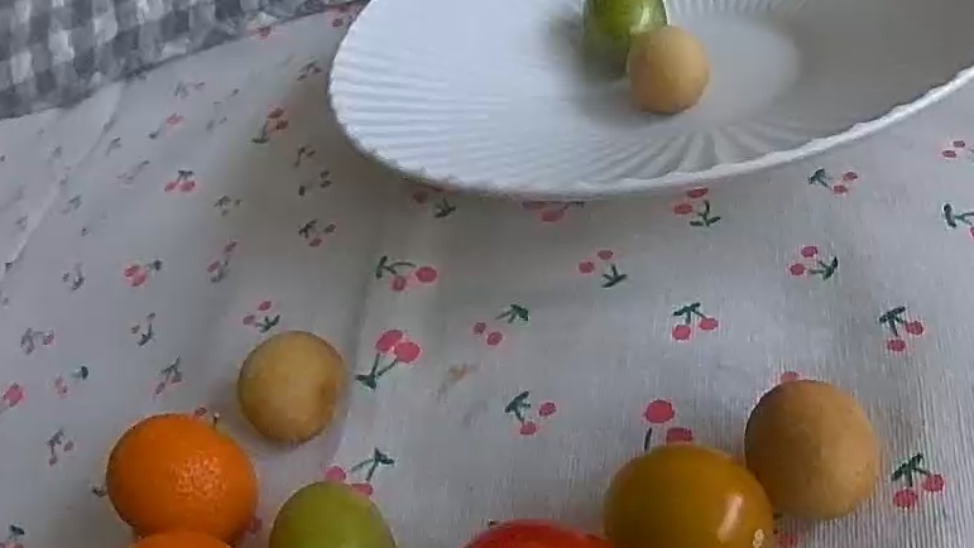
depth of the yellow fruit at 814,452
Its depth is about 6.7 inches.

Measure the width of the yellow fruit at 814,452 from the image.
I'd estimate 1.0 inches.

